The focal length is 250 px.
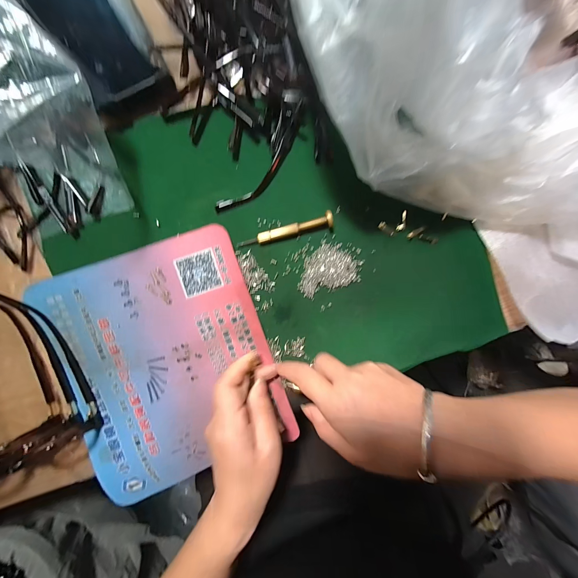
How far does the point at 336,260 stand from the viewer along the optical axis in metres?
0.257

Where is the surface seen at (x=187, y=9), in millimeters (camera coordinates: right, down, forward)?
(-85, -235, 214)

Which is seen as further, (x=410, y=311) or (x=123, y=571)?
(x=123, y=571)

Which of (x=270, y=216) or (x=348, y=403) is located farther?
(x=270, y=216)

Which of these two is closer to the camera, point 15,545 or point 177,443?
point 177,443

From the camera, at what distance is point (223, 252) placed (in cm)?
24.5

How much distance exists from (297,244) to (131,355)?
19.5 centimetres

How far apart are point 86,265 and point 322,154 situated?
251 millimetres

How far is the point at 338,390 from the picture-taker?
0.611 feet

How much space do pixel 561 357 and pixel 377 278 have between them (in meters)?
1.325

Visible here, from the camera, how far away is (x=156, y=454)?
252mm

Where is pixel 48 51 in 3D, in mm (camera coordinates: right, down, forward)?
(-166, -164, 176)

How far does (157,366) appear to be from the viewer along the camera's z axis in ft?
0.816

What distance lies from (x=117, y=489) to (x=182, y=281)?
213mm

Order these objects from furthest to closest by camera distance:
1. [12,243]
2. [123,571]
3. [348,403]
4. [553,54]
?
[123,571], [553,54], [12,243], [348,403]

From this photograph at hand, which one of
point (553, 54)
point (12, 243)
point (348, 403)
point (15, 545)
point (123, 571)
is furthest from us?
point (123, 571)

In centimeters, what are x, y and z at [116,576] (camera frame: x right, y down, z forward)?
(-29.8, 49.6, 43.9)

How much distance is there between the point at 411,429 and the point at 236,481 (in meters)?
0.134

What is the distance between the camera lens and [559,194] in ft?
0.699

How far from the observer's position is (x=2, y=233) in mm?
233

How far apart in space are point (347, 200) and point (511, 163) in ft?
0.430

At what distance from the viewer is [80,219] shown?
0.775 ft

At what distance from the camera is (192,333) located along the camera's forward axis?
0.817ft
